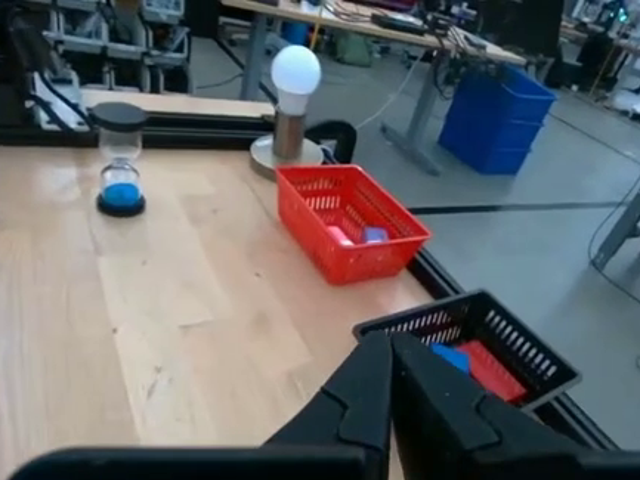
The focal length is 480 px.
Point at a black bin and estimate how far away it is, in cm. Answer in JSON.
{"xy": [464, 318], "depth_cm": 43.4}
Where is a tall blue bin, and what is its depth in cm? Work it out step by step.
Position in the image: (501, 105)
Opposite edges: (454, 97), (534, 138)
Span in pixels = sqrt((534 - 454)**2 + (138 - 97)**2) = 90 px
Real span ~ 60.2 cm
Distance from the camera = focal length * real span / span in pixels = 480 * 60.2 / 90 = 321.1 cm
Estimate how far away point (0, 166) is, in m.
0.483
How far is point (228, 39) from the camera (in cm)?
353.0
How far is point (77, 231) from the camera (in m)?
0.437
